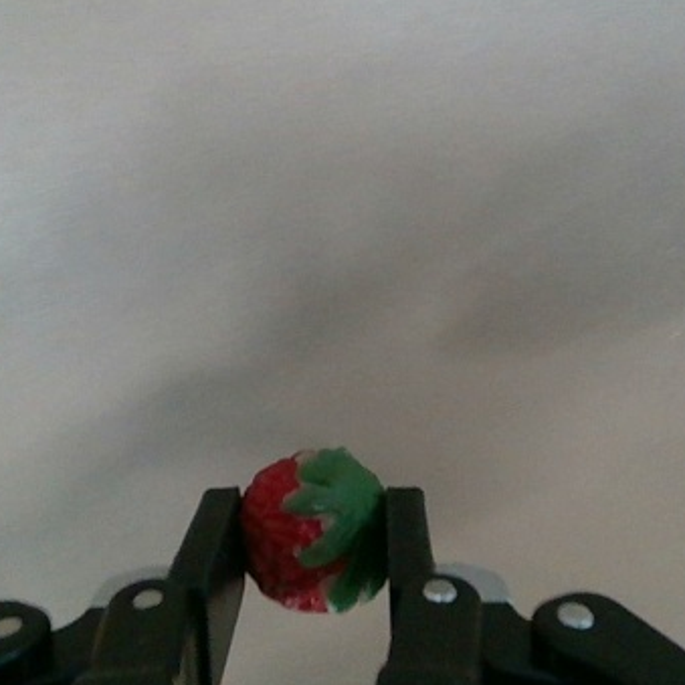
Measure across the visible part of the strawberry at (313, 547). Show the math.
Real span ≈ 3.0 cm
Edge pixels: (310, 452), (315, 611)
Apparent span = √((315 − 310)² + (611 − 452)²) = 159 px
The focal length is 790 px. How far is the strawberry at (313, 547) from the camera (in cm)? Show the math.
Distance from the camera = focal length × real span ÷ apparent span = 790 × 3.0 ÷ 159 = 14.9 cm
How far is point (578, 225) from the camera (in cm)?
21.9
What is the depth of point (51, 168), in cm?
22.0
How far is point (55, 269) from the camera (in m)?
0.23
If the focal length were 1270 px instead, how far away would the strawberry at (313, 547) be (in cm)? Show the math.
Distance from the camera = focal length × real span ÷ apparent span = 1270 × 3.0 ÷ 159 = 24.0 cm
